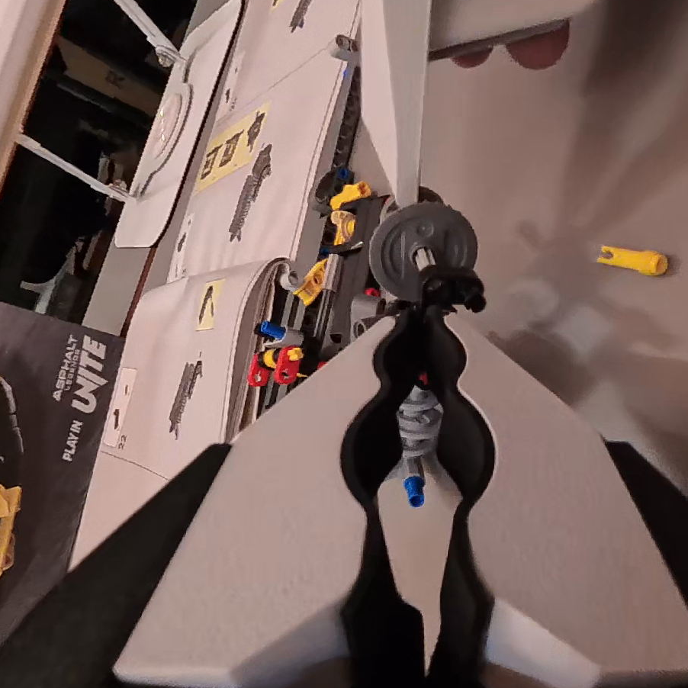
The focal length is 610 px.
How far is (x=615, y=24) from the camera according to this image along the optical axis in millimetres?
190

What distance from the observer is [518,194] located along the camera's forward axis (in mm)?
202

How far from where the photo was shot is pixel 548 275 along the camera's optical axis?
18.0cm

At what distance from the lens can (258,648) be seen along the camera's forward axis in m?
0.066

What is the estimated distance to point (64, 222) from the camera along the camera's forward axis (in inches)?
85.04

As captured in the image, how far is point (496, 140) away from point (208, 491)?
0.177 metres

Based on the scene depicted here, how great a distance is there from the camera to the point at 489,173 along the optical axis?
217 millimetres

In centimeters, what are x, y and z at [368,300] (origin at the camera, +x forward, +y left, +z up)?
(18.6, -0.9, 1.2)

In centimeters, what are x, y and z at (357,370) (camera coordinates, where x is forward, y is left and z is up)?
(11.4, -0.3, -0.5)

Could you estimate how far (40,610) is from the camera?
7.4 cm

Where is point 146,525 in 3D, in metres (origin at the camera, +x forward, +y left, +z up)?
(0.084, 0.025, -0.024)

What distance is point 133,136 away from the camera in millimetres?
2003

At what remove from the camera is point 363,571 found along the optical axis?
0.242 ft
